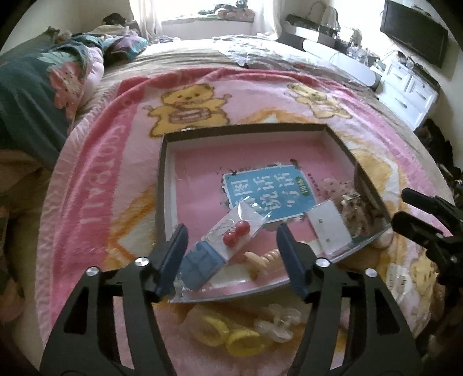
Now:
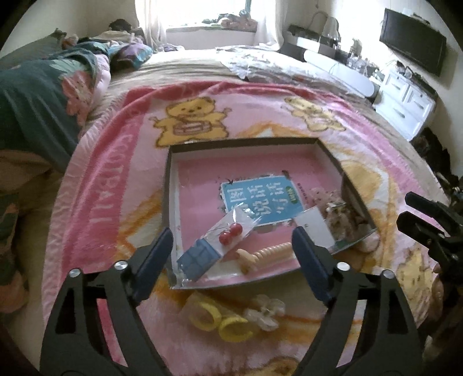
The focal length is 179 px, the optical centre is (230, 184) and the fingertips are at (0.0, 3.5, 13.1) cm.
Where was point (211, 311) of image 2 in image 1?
[216, 326]
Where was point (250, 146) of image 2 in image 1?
[253, 132]
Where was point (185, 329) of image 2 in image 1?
[187, 342]
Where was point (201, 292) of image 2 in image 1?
[203, 305]
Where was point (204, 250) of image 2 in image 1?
[206, 255]
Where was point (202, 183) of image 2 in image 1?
[202, 175]
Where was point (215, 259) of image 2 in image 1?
[219, 265]
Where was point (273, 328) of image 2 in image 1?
[287, 340]
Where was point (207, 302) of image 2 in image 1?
[211, 315]
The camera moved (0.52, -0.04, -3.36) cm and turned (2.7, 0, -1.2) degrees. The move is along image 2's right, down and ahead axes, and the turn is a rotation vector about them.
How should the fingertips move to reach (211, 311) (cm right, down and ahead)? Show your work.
Same point in image 1: (216, 326)
Lens distortion: too large to triangulate
Depth ≈ 14.4 cm
Right of the camera ≈ -2.0 cm
Down from the camera ≈ 12.7 cm
From the fingertips = (right, down, depth) - fingertips = (-2.0, 12.7, 14.4) - (0.0, 3.5, 13.1) = (-2.0, 9.2, 1.3) cm
Would the fingertips close on that exact spot? no
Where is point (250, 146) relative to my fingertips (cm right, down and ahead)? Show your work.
Same point in image 1: (253, 132)
Lens distortion: small
Without the rotation = (253, 132) rotated by (-2.7, 0, 1.2) degrees = (254, 142)
Disparity in x = 254 - 250 = 4 px, too small to triangulate
Depth ≈ 32.2 cm
Right of the camera ≈ 3.5 cm
Down from the camera ≈ -7.0 cm
From the fingertips = (right, down, depth) - fingertips = (3.5, -7.0, 32.2) - (0.0, 3.5, 13.1) = (3.5, -10.5, 19.1) cm
Would the fingertips close on that exact spot? no
